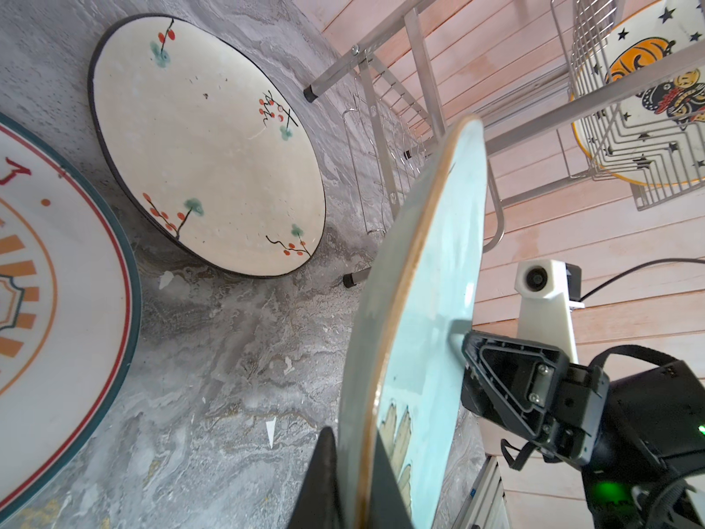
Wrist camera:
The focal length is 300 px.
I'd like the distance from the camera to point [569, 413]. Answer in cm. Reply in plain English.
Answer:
I'd estimate 20.5 cm.
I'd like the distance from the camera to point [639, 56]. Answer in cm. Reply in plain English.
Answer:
I'd estimate 39.7 cm.
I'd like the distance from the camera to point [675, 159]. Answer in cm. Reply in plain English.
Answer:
I'd estimate 37.9 cm.
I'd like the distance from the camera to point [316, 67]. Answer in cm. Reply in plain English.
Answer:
I'd estimate 42.1 cm.
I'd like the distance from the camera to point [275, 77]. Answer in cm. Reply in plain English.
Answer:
I'd estimate 34.0 cm.
